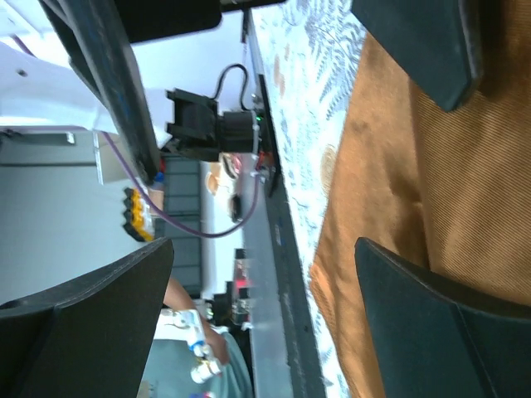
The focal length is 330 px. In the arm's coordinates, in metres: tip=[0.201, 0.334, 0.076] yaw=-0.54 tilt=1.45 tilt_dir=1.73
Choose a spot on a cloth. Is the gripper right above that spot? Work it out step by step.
Cloth: at (375, 195)
Where the gripper would land: (384, 241)
Error right in the image ~ -0.006 m
Error up in the image ~ 0.023 m
Image right, in the arm's axes = (cos(yaw), sin(yaw)) = (cos(-0.54), sin(-0.54)) = (0.858, -0.514)
Image up, in the arm's axes = (-sin(yaw), cos(yaw)) = (0.514, 0.858)
Move = error right * image right + error up * image up = -0.006 * (0.858, -0.514) + 0.023 * (0.514, 0.858) = (0.007, 0.023) m
Target = tip + move = (0.201, 0.334) + (0.007, 0.023) = (0.208, 0.357) m
Length of the move = sqrt(0.007**2 + 0.023**2) = 0.024 m
Lined up (within 0.02 m)? 0.024 >= 0.02, so no
